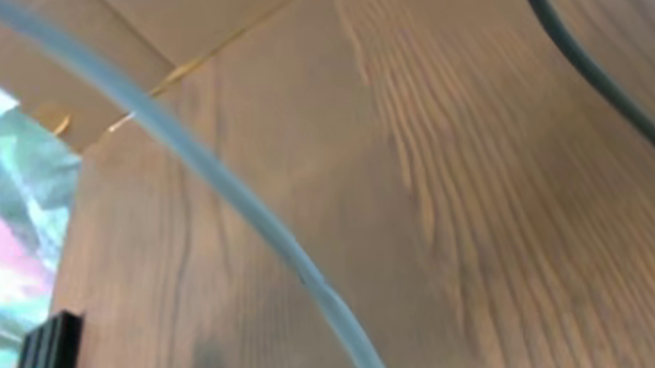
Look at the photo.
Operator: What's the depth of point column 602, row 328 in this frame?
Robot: approx. 30.2 centimeters
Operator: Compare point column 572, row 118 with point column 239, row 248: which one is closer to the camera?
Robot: point column 572, row 118
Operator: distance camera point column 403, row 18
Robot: approx. 62.1 centimeters
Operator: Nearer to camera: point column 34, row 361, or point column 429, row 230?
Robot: point column 429, row 230
